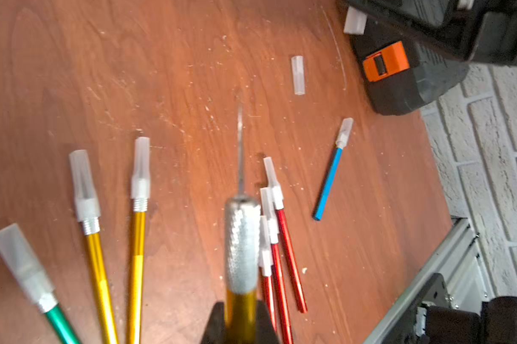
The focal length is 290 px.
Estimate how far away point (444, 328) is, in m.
0.35
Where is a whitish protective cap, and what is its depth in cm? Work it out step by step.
Position in the image: (141, 179)
Edge pixels: (140, 198), (142, 136)
Size in pixels = √((142 - 140)² + (198 - 136)²) = 62 px
True size ≈ 4.0 cm
Depth = focal length · true size / size in pixels = 290 · 4.0 / 62 = 18.7 cm
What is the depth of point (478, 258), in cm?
59.7
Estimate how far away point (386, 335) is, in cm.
34.7
